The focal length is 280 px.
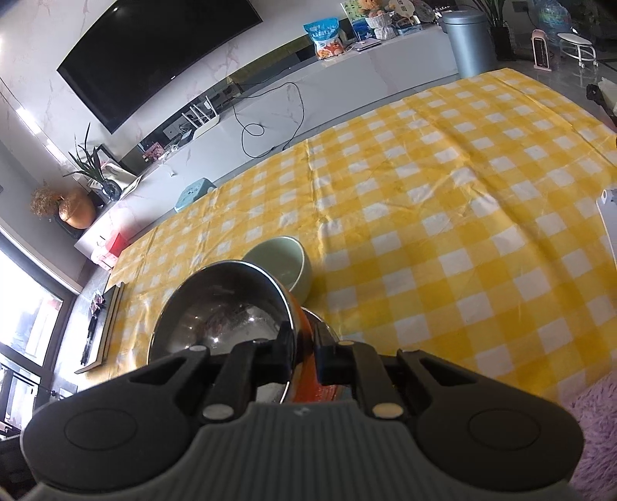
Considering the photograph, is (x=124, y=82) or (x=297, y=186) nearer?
(x=297, y=186)

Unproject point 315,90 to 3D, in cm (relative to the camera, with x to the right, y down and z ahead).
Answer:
(6.0, -88.5, 132.6)

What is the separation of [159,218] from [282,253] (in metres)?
1.792

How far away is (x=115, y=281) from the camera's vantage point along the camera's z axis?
64.1 cm

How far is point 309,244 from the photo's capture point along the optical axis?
0.376 meters

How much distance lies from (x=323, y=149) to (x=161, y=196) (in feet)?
5.100

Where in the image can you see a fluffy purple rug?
(594, 424)

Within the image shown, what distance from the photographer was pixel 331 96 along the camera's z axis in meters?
1.356

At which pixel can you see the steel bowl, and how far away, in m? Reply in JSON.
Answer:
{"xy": [224, 308], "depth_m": 0.183}

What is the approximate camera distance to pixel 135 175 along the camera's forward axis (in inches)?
70.98

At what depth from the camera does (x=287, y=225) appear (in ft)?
1.381

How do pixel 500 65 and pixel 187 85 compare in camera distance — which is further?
pixel 187 85

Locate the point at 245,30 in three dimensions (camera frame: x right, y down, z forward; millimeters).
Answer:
(-308, -1222, 1154)

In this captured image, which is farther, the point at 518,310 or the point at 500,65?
the point at 500,65

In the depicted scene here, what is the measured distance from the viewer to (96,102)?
1.269 m

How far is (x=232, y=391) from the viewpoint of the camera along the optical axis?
0.064m

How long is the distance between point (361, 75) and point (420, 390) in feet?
5.204

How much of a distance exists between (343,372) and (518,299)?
0.217m

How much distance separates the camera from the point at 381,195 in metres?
0.367
